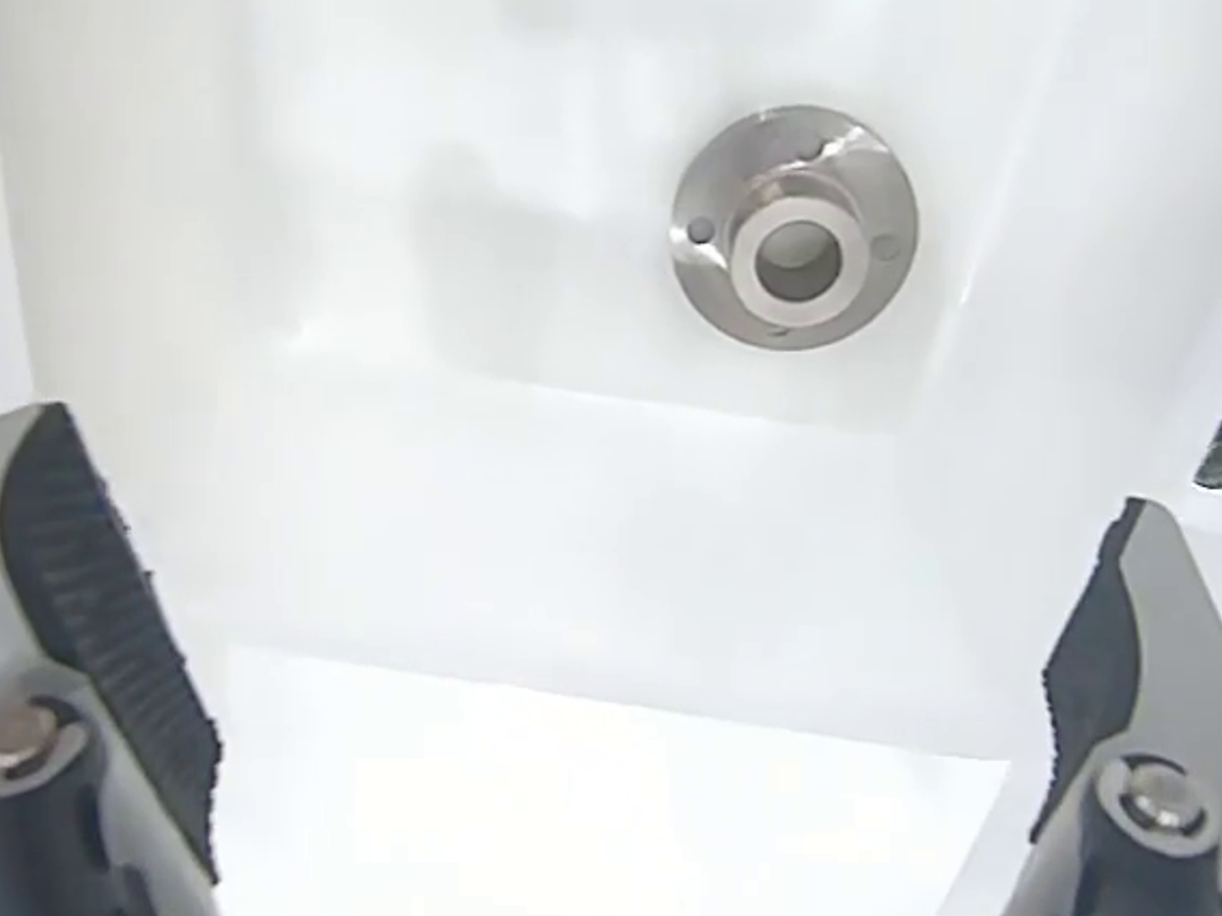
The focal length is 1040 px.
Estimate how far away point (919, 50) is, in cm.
22.1
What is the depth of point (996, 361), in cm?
25.7
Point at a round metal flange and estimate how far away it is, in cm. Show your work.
Pixel: (798, 214)
Endpoints: (705, 317), (880, 142)
Size in the image = sqrt((880 - 705)^2 + (317 - 142)^2) = 247 px
Actual size ≈ 5.5 cm
Depth = focal length * actual size / size in the image = 1040 * 5.5 / 247 = 23.2 cm
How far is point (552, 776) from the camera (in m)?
0.345
